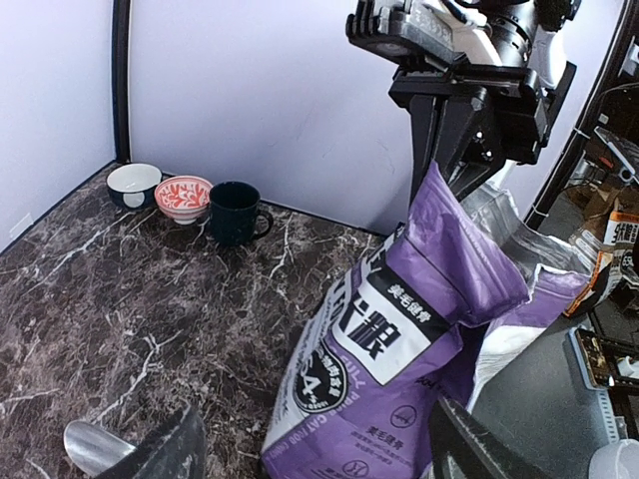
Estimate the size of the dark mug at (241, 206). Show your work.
Physical span ≈ 11.1 cm
Endpoints: (241, 183), (241, 244)
Span in pixels = 244 − 183 = 61 px
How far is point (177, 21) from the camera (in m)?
0.588
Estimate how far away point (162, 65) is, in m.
0.653
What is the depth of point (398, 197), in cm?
73.0
